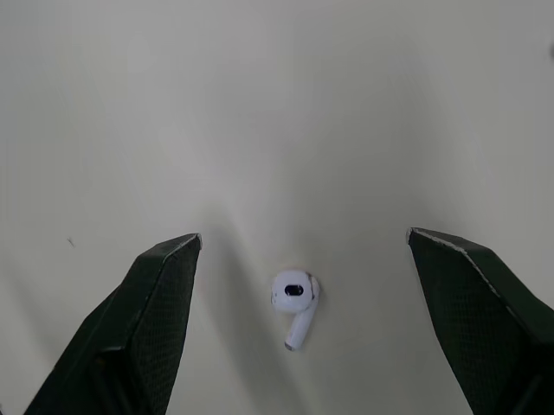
distance camera the point at (307, 315)
A) 0.245 m B) 0.123 m C) 0.062 m
B) 0.123 m

Can you tell how far the point at (248, 308) is from the camera?
A) 0.234 m B) 0.125 m
B) 0.125 m

please estimate depth for the point at (476, 363)
A) 0.007 m B) 0.033 m C) 0.068 m D) 0.016 m
C) 0.068 m

Checking: how far is the point at (261, 396) from my camera right now?
A) 0.078 m B) 0.215 m C) 0.130 m
C) 0.130 m

